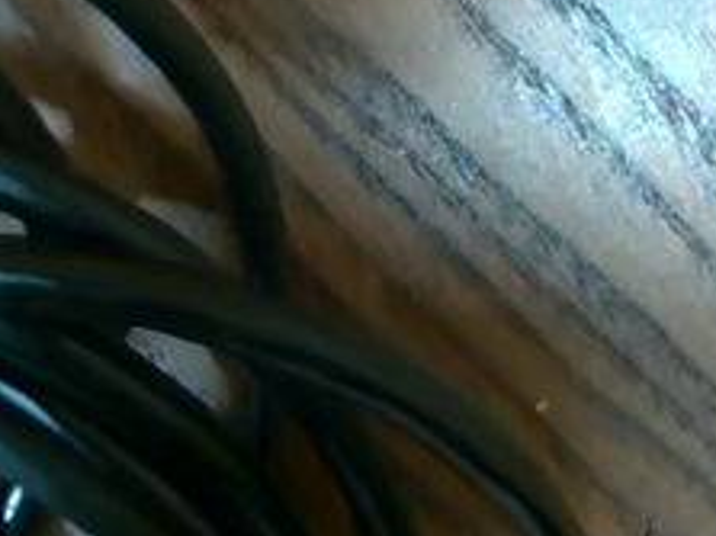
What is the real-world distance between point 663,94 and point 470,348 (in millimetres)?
30

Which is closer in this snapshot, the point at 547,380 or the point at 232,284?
the point at 232,284

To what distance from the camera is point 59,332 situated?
0.080 metres

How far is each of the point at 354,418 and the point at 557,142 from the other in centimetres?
3.1

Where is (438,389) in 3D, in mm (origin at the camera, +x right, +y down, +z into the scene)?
(7, 10, 87)

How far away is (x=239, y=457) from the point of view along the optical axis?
0.089m

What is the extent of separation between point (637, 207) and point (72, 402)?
5.3cm

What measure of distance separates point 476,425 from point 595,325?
0.74 inches

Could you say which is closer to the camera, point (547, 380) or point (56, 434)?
point (56, 434)

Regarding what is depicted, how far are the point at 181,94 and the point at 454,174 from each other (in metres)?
0.025

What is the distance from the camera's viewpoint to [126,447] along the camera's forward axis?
0.083 m

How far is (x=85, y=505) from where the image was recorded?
0.080 metres

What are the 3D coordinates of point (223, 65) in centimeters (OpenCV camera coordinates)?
(-1.2, -1.7, 9.1)

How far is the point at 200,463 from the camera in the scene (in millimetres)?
86

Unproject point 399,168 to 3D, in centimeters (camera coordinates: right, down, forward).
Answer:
(0.4, -0.9, 9.5)

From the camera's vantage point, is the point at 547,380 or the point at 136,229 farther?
the point at 547,380

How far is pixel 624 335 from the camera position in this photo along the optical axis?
0.100m

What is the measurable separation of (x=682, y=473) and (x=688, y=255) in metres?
0.023

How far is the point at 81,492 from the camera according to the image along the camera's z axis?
0.261ft

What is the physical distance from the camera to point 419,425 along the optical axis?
8.7 cm

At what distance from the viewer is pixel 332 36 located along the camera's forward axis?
0.303ft
